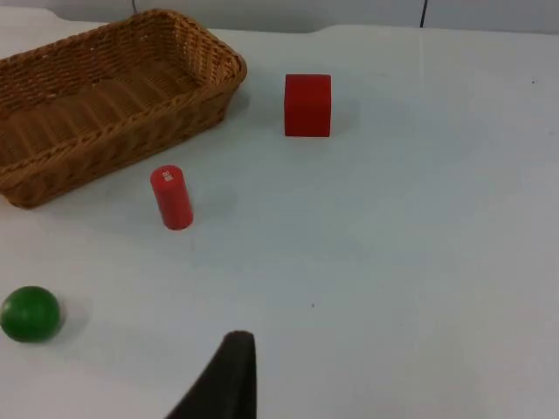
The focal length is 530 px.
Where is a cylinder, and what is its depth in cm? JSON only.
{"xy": [171, 196], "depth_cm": 47.0}
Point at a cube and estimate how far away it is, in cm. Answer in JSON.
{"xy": [307, 105], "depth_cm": 55.3}
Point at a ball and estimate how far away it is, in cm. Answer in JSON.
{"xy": [31, 313], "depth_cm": 40.9}
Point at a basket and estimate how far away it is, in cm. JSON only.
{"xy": [105, 96], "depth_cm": 63.9}
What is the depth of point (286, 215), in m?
0.516
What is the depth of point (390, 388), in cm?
40.1
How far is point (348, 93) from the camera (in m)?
0.641
